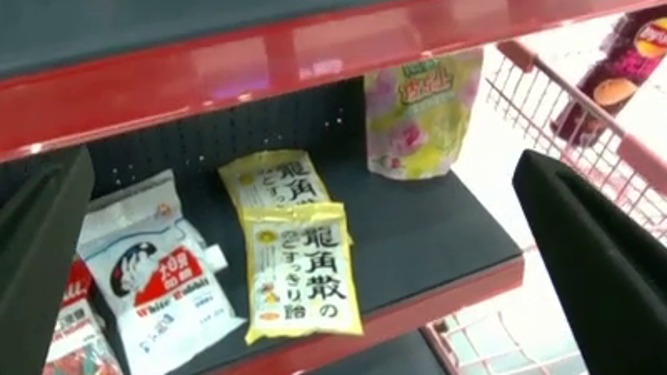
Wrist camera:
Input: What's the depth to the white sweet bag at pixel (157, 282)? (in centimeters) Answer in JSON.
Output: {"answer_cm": 61.0}
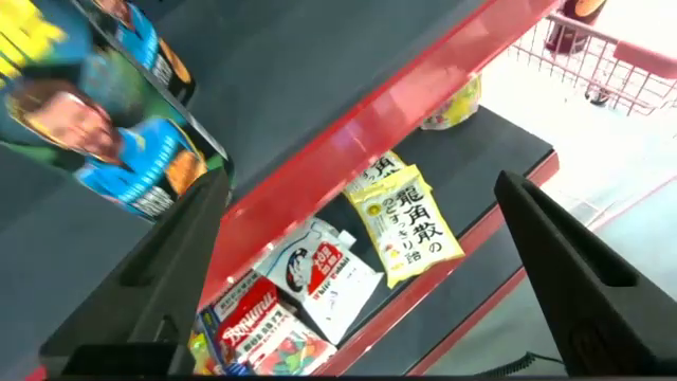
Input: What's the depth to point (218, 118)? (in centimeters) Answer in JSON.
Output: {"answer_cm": 26.4}
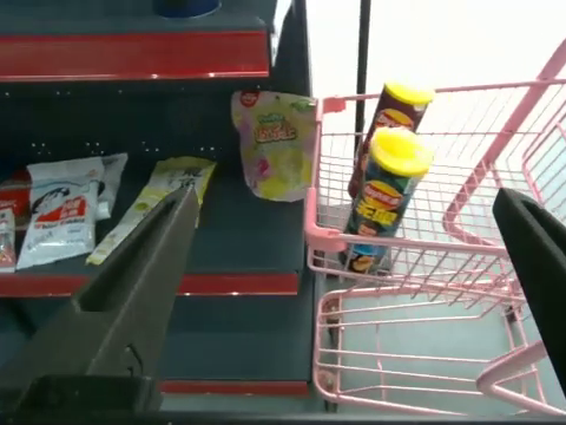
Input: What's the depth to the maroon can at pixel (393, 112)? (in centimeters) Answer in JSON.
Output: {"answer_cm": 50.7}
